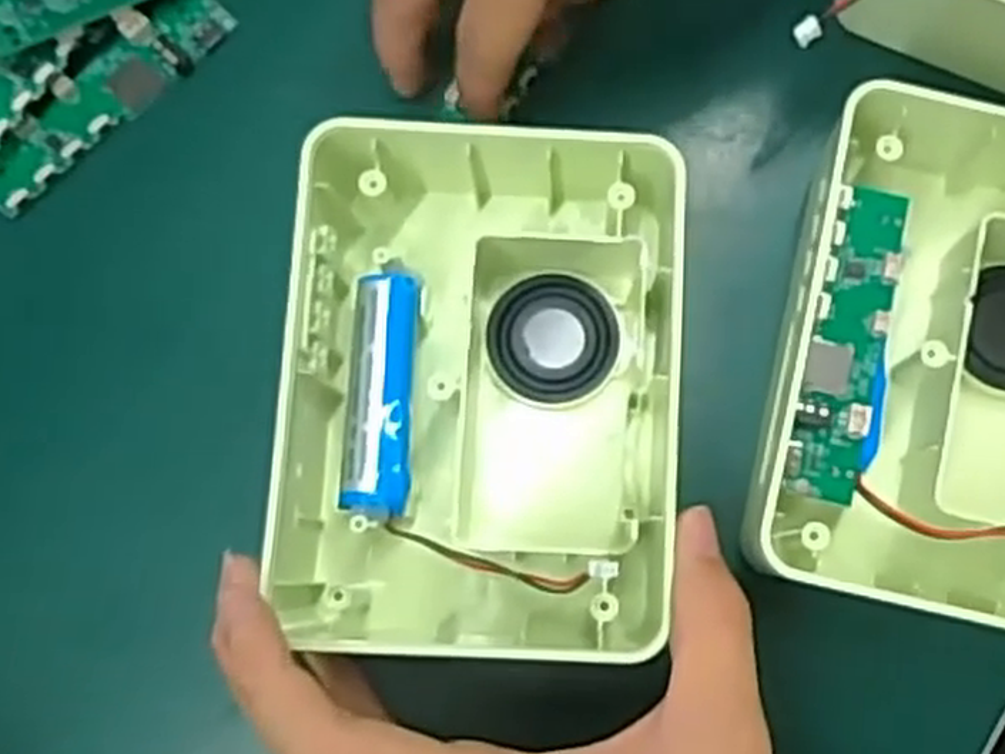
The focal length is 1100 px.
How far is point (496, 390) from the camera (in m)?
0.286
